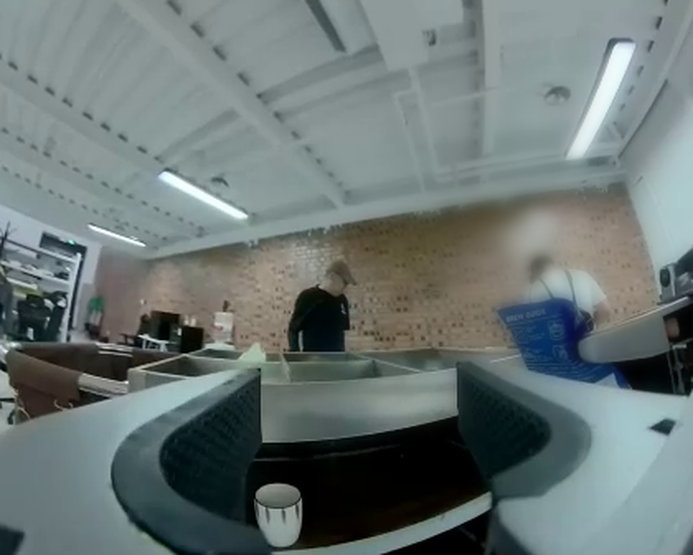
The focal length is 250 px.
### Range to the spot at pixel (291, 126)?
6.8 feet

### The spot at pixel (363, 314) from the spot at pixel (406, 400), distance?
8.3 feet

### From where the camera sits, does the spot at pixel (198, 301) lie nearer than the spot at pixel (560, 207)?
No

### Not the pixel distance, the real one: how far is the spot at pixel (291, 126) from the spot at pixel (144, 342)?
14.9 feet

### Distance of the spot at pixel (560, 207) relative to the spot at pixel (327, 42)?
9.1 feet

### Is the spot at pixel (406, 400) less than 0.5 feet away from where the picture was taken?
No

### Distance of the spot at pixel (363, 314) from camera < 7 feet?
No

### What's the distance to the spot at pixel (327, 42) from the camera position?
4.1 feet

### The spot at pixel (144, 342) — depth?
12.9 feet

